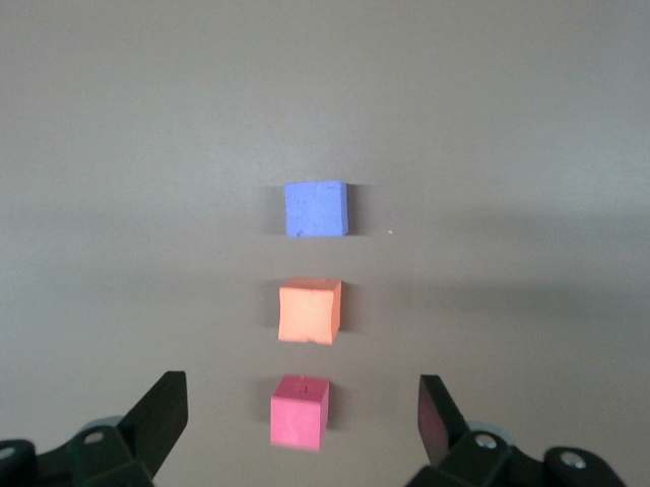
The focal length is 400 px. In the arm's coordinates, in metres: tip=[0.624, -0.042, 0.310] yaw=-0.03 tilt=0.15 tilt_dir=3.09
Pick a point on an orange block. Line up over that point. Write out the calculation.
Orange block: at (310, 301)
Spot straight below the gripper: (361, 275)
Error right in the image ~ -0.053 m
Error up in the image ~ -0.022 m
Image right, in the arm's axes = (cos(yaw), sin(yaw)) = (cos(-0.03), sin(-0.03)) = (1.000, -0.030)
Image up, in the arm's axes = (-sin(yaw), cos(yaw)) = (0.030, 1.000)
Move = error right * image right + error up * image up = -0.053 * (1.000, -0.030) + (-0.022) * (0.030, 1.000) = (-0.054, -0.020) m
Target = tip + move = (0.624, -0.042) + (-0.054, -0.020) = (0.570, -0.062) m
Length of the move = sqrt((-0.054)**2 + (-0.020)**2) = 0.058 m
Lined up to begin with (within 0.02 m)? 0.058 >= 0.02, so no
